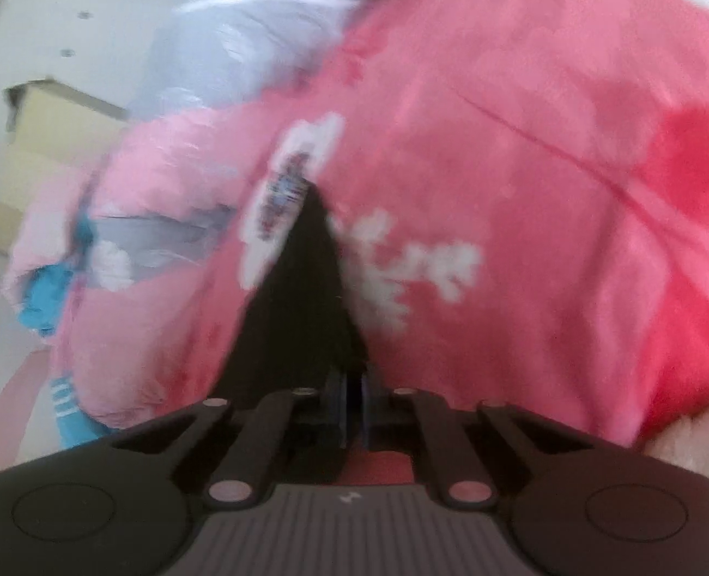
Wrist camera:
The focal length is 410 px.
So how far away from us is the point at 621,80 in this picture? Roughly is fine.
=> around 13 centimetres
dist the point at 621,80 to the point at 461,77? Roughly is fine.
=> around 13 centimetres
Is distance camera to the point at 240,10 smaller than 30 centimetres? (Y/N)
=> N
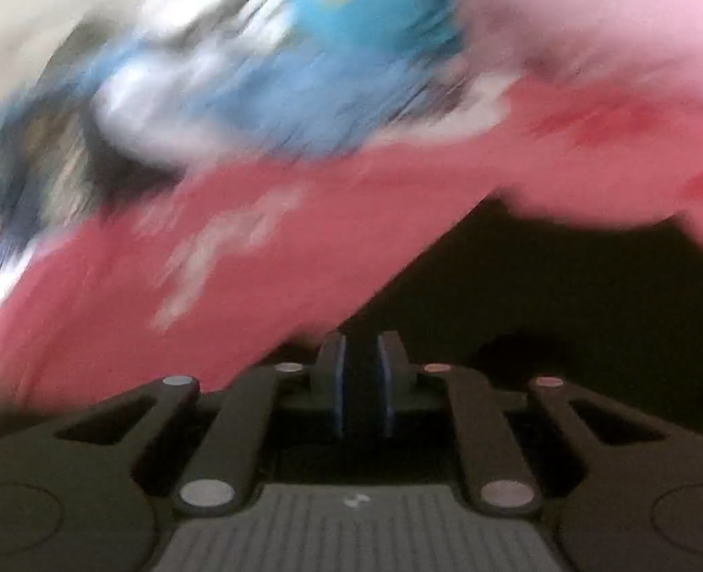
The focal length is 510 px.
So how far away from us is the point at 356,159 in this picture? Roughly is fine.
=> around 44 centimetres
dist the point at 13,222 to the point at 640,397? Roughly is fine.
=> around 61 centimetres
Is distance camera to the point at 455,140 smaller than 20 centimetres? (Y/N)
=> N
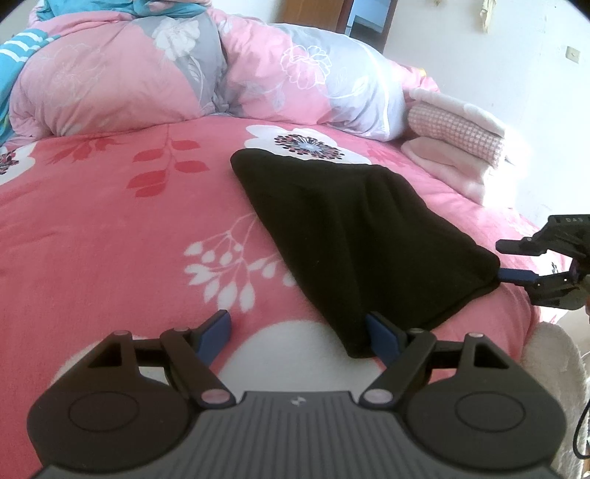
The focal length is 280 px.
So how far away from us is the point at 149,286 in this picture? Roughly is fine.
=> around 17 centimetres
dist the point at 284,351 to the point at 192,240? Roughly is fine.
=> around 12 centimetres
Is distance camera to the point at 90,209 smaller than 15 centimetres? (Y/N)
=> N
